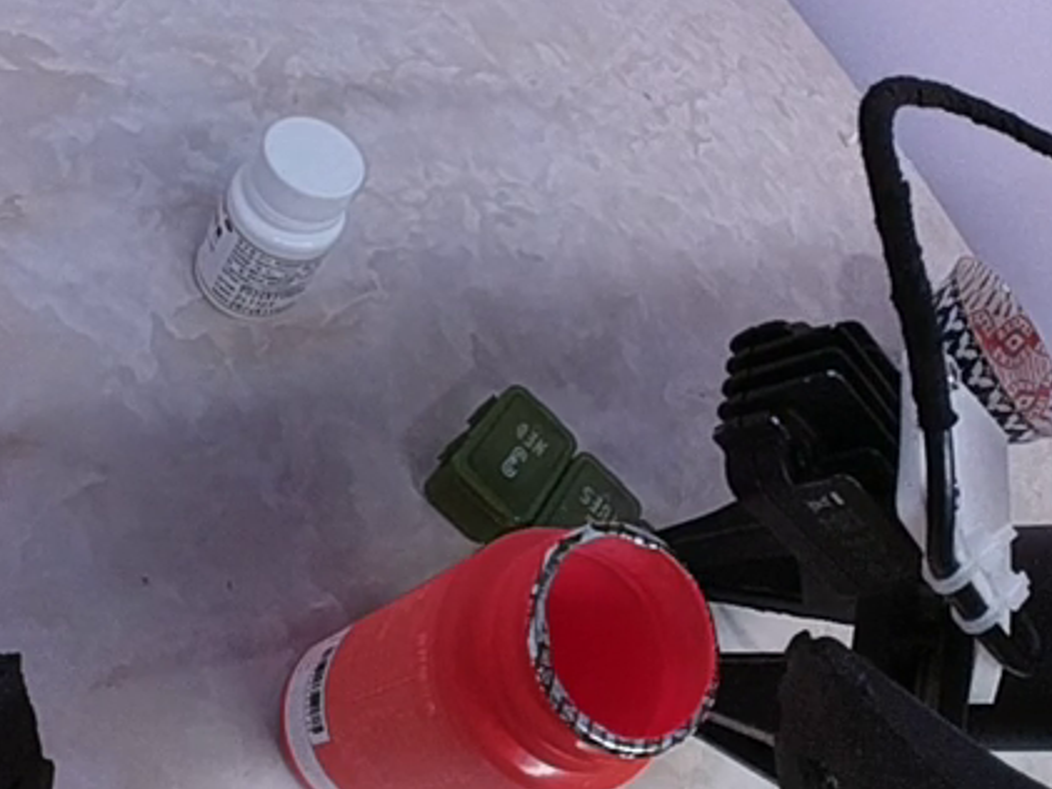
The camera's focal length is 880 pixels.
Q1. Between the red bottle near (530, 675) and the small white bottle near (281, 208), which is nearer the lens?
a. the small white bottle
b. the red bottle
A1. b

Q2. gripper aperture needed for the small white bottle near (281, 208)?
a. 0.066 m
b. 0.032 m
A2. b

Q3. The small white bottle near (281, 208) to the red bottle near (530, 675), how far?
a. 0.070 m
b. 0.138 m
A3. b

